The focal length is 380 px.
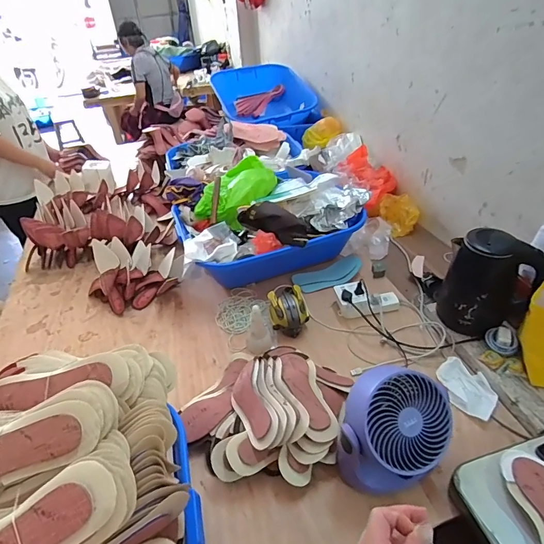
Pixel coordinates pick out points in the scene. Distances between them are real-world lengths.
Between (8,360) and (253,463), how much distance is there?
80.6 cm

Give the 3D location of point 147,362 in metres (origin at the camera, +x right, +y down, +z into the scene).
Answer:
(-0.232, 0.168, 0.719)

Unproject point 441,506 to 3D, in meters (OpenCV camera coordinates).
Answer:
(0.323, 0.446, 0.732)

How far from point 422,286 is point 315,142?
1.02 metres

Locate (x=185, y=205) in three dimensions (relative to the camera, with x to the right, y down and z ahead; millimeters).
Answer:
(-313, -240, 1394)

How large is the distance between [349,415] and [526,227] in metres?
0.80

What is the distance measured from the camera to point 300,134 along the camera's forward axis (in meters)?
2.01

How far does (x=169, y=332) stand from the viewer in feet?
3.75

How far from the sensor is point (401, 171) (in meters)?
1.57

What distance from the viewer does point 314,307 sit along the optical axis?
1217 mm

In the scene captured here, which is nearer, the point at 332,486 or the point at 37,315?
the point at 332,486

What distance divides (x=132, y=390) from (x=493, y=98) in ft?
3.75

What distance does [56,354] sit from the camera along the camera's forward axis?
71.2cm

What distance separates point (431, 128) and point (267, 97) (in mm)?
1297

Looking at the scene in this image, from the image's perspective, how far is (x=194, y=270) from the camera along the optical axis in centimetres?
115.0

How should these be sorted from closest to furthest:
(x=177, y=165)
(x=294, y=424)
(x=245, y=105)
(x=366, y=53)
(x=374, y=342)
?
(x=294, y=424) → (x=374, y=342) → (x=366, y=53) → (x=177, y=165) → (x=245, y=105)

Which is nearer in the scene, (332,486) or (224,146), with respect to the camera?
(332,486)

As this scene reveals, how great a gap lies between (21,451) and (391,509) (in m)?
0.45

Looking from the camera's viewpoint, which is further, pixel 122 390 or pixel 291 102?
pixel 291 102

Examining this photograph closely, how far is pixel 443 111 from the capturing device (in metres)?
1.23

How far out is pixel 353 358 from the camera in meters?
1.02

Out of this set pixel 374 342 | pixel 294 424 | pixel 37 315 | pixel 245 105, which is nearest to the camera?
pixel 294 424

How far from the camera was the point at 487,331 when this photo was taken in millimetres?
969
